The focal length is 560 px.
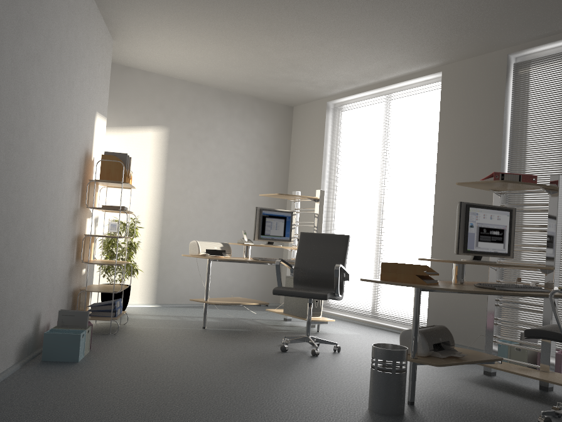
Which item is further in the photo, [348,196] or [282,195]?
[348,196]

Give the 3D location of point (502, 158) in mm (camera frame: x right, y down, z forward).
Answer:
(2156, -508, 5424)

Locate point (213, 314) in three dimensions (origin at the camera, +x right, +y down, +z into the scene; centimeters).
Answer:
(-83, 126, 682)

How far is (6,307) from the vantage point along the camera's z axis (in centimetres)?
336

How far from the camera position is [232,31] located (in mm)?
5597

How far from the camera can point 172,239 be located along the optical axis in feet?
24.0

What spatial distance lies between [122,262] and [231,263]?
259 cm

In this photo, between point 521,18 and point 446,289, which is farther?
point 521,18

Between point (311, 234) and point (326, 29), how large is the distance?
1967 millimetres

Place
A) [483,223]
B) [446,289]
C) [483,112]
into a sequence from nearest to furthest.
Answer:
[446,289] < [483,223] < [483,112]

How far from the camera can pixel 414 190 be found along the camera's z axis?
6543 mm

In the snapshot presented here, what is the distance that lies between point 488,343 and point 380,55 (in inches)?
125

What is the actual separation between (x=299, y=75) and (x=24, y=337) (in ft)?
14.6

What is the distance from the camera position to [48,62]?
3859mm

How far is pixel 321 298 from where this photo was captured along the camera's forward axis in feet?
15.0

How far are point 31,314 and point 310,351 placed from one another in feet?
7.44

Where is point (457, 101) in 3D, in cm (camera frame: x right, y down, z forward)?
(187, -116, 592)

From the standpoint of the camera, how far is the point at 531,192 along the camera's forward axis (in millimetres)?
4232

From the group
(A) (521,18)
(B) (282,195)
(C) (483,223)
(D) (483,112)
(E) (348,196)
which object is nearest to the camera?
(C) (483,223)

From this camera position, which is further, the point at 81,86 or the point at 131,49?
the point at 131,49

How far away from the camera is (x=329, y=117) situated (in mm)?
7816

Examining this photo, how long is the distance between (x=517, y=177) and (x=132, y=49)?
14.5 feet

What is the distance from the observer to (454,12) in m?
4.77
